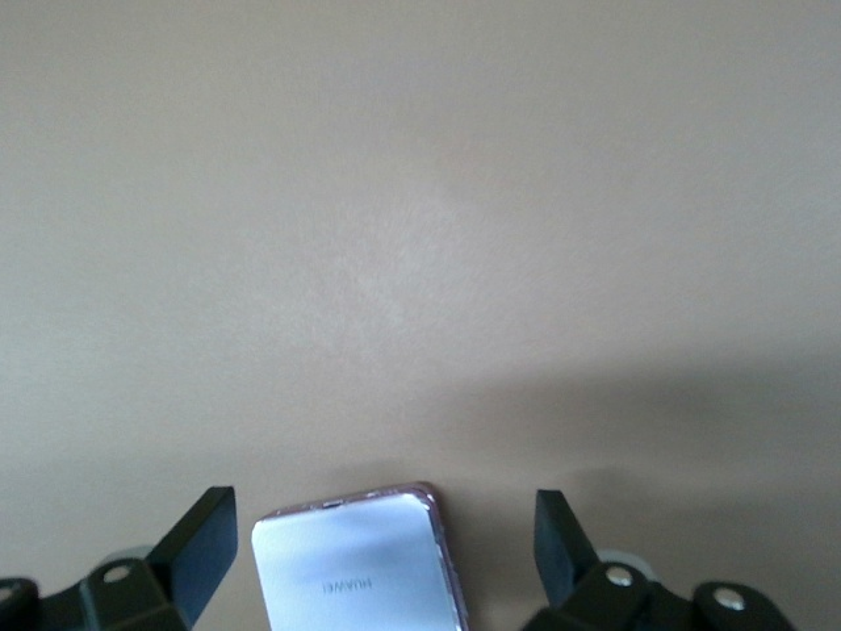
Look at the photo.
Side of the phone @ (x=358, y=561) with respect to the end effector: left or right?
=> left
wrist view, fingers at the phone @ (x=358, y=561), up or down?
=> down
